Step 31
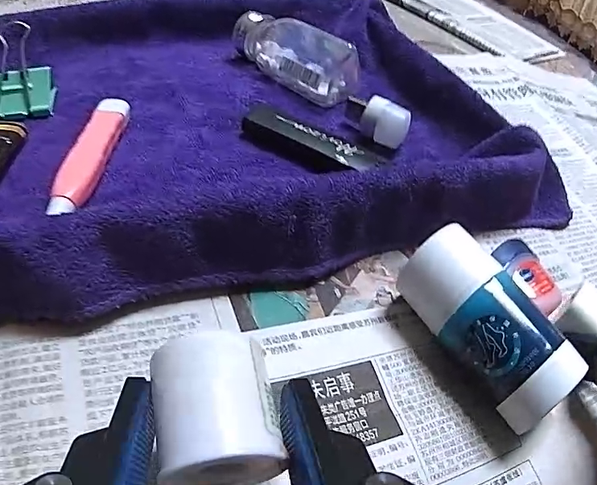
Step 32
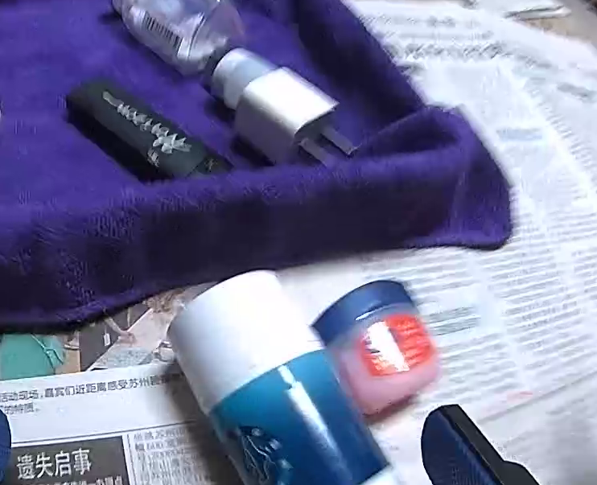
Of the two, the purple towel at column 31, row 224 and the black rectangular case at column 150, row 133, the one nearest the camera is the purple towel.
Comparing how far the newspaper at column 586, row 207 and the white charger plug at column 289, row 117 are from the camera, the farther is the newspaper.
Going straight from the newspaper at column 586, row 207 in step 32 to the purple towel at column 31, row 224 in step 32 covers 0.26 m.
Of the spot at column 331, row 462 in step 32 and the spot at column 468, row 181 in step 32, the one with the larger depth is the spot at column 468, row 181 in step 32.
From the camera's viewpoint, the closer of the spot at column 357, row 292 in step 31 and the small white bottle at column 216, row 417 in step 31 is the small white bottle at column 216, row 417 in step 31.
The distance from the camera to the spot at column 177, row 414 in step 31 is 0.10 m.
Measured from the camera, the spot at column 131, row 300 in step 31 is 0.16 m away.
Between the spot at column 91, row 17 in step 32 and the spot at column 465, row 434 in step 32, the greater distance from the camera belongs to the spot at column 91, row 17 in step 32.
